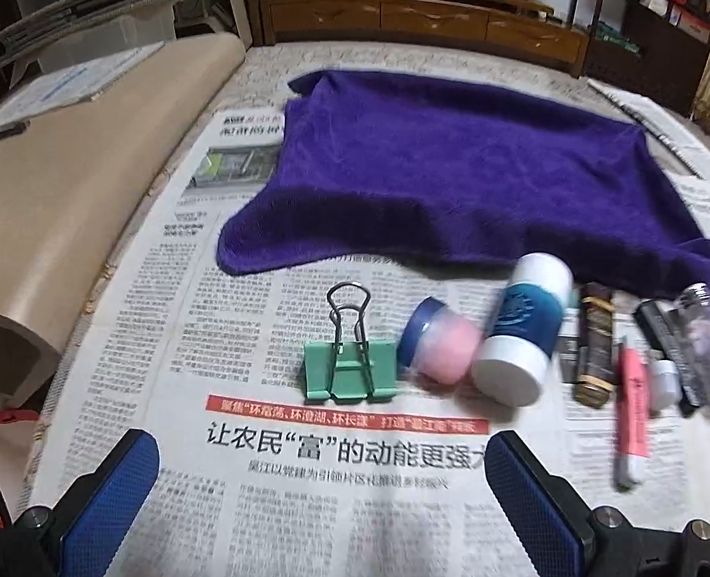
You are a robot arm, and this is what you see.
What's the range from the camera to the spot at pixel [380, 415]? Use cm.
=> 17.1 centimetres
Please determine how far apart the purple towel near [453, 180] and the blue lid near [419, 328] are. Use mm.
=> 145 millimetres
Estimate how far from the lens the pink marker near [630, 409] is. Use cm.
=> 16.0 centimetres
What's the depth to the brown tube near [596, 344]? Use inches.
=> 7.3 inches
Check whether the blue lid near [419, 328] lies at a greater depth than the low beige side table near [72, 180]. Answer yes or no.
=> No
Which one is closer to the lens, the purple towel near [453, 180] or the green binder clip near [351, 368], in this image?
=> The green binder clip
